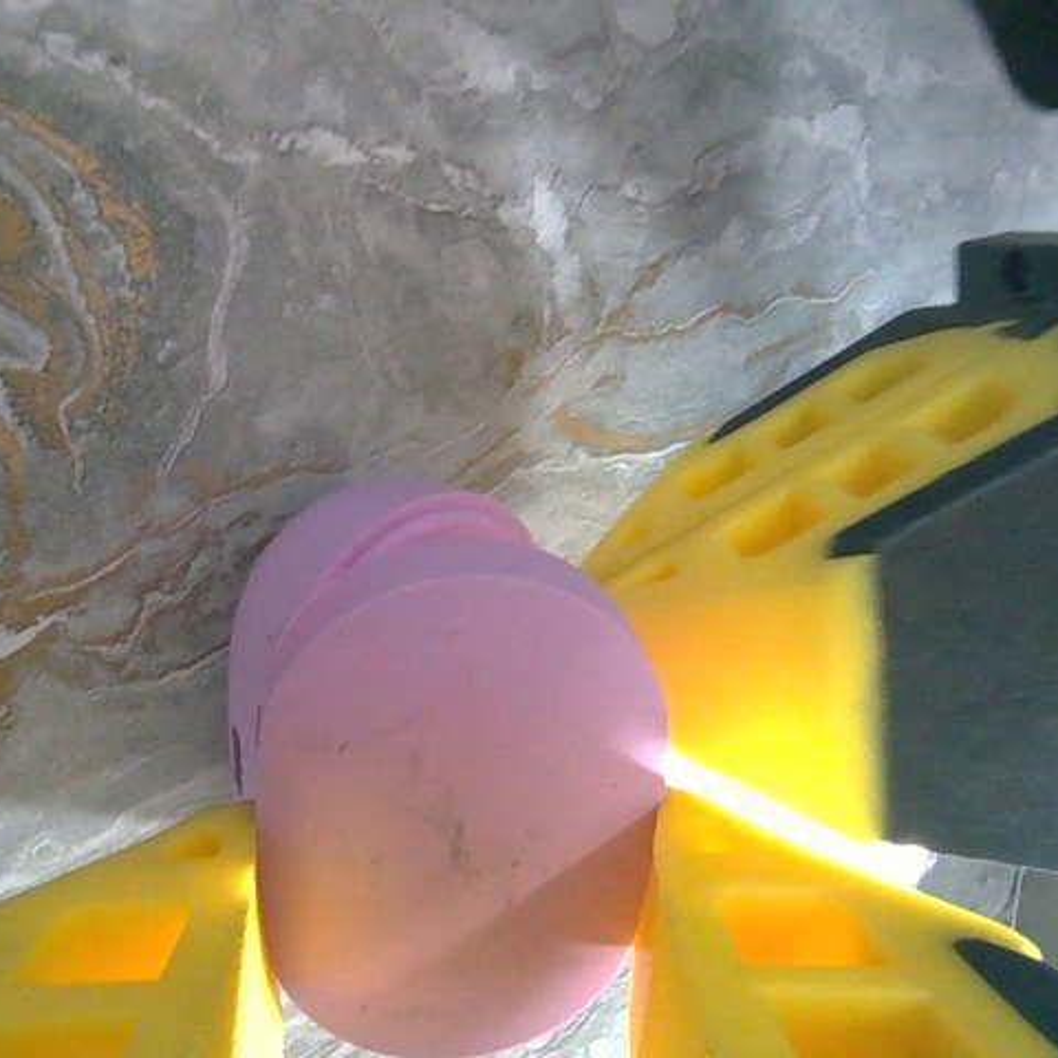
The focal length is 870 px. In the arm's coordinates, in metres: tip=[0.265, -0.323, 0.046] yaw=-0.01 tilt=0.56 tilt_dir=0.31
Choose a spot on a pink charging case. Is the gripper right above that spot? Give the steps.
Pink charging case: pixel (450, 726)
Going straight down, the gripper lands at: (446, 855)
Gap right in the image ≈ -0.005 m
Gap up in the image ≈ 0.022 m
Image right, in the arm's axes = (cos(yaw), sin(yaw)) = (cos(-0.01), sin(-0.01)) = (1.000, -0.010)
Image up, in the arm's axes = (-sin(yaw), cos(yaw)) = (0.010, 1.000)
Move = gap right * image right + gap up * image up = -0.005 * (1.000, -0.010) + 0.022 * (0.010, 1.000) = (-0.005, 0.022) m
New position = tip + move = (0.265, -0.323) + (-0.005, 0.022) = (0.260, -0.301) m
Distance to move = sqrt((-0.005)^2 + 0.022^2) = 0.023 m
Lined up (within 0.02 m)? 0.023 >= 0.02, so no
